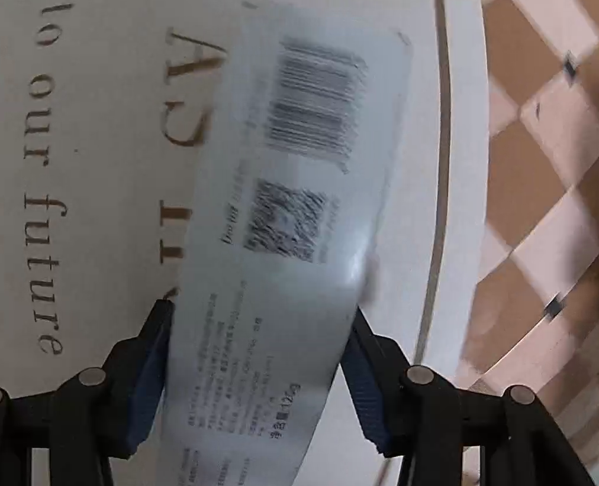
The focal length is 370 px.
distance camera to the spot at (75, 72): 10.6 centimetres
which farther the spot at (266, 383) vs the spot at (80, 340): the spot at (80, 340)
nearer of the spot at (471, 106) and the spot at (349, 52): the spot at (349, 52)
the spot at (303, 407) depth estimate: 10.2 centimetres
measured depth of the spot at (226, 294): 9.4 centimetres
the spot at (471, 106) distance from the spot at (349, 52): 7.4 centimetres
